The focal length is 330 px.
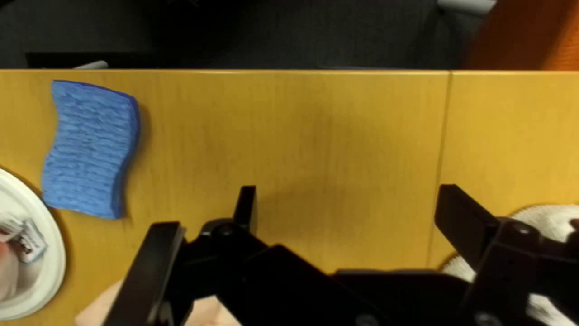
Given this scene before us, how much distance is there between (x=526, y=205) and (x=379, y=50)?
77.6cm

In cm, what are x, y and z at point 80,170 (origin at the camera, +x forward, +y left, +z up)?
(28.9, 18.1, -0.6)

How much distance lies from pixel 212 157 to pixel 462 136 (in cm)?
22.1

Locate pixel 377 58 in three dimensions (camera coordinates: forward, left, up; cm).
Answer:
(98.9, -26.3, 31.4)

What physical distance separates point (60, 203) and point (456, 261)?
367mm

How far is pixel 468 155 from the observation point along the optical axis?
29.3 cm

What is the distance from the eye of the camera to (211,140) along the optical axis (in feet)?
0.962

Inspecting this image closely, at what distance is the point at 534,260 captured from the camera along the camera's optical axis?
9.3 cm

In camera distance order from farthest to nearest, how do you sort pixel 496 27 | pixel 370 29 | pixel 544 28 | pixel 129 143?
pixel 370 29 > pixel 496 27 > pixel 544 28 > pixel 129 143

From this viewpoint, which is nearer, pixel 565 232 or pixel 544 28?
pixel 565 232

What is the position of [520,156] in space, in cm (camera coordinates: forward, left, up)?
(29.2, -20.4, 0.6)

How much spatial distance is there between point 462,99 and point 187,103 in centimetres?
23.4

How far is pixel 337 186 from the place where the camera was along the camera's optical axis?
0.992ft

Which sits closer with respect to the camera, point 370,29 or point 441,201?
point 441,201

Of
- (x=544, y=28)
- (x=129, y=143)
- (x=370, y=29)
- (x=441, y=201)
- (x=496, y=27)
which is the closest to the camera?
(x=441, y=201)

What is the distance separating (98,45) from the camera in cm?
99.4

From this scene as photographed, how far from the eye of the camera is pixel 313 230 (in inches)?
12.39

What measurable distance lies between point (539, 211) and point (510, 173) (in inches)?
1.76

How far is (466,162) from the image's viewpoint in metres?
0.294

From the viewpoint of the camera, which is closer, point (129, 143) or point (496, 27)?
point (129, 143)

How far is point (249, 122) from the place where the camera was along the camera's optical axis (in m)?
0.288

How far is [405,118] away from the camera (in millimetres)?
285

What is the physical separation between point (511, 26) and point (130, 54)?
3.151ft
